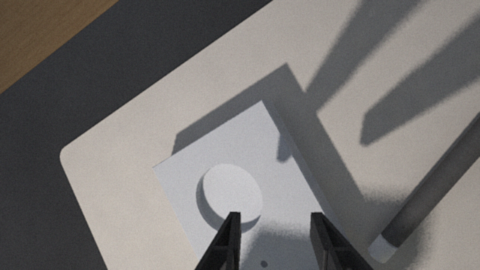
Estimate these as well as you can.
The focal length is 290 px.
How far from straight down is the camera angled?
about 21 deg
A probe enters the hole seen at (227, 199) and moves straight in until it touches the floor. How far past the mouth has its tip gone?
about 0.6 centimeters
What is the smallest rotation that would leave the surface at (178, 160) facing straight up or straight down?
about 0 deg
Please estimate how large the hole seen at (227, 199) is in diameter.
about 4.4 centimeters
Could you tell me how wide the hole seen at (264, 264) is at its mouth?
about 0.4 centimeters
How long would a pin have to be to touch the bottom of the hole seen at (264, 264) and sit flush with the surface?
about 0.3 centimeters
